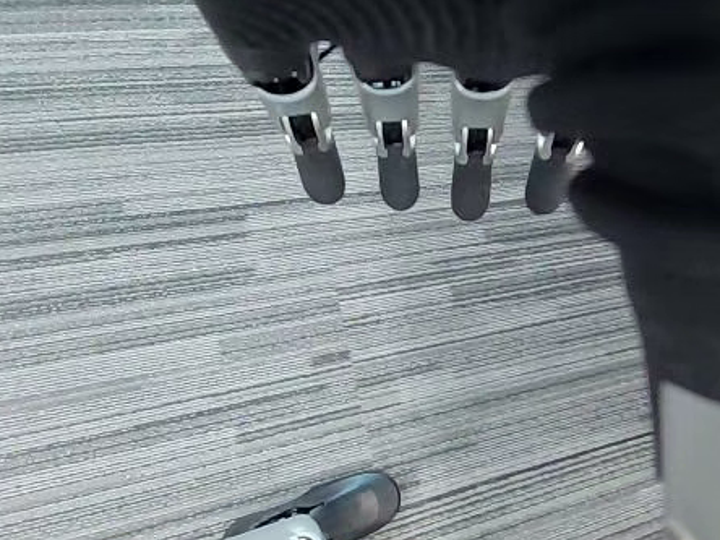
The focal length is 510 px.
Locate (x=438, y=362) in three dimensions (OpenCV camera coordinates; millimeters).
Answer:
(99, 117, 623)

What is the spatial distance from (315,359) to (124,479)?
23.3 centimetres

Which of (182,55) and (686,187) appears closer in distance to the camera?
(686,187)

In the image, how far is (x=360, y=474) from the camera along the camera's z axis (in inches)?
21.62

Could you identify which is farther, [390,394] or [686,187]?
[390,394]

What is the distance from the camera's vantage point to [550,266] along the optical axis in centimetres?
69.0

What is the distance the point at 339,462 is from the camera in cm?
57.5

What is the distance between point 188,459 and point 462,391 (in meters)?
0.324

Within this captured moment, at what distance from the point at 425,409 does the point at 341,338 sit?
13.5 centimetres

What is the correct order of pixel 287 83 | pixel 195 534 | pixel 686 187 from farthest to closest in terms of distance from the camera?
pixel 195 534, pixel 287 83, pixel 686 187

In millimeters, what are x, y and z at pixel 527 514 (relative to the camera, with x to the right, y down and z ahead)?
(205, 301, 584)

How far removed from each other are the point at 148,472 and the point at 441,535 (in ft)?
1.093

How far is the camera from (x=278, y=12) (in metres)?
0.078

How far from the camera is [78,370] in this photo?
22.52 inches

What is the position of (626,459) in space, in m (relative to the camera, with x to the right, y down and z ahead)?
(0.354, 0.252, 0.625)

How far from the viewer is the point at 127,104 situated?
0.661 meters

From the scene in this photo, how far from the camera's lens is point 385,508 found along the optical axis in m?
0.533

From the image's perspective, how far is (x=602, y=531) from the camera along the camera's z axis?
594 mm

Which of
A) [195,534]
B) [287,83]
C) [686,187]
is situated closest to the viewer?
[686,187]

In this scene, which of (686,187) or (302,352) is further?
(302,352)

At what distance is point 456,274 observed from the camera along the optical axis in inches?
26.03

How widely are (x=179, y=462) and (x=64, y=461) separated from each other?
0.366 ft
